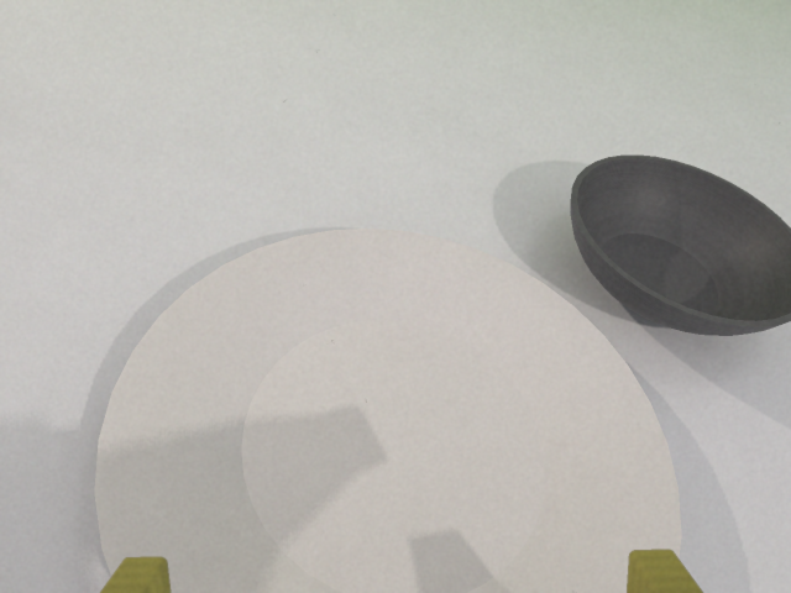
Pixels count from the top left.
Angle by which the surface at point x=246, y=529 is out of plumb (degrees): 66°
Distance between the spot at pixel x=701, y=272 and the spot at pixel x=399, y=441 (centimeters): 18.3 cm
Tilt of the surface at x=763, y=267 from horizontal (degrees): 53°
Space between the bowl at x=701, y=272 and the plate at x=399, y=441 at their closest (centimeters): 1.9 cm
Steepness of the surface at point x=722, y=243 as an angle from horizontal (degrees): 45°
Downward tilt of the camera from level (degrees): 47°
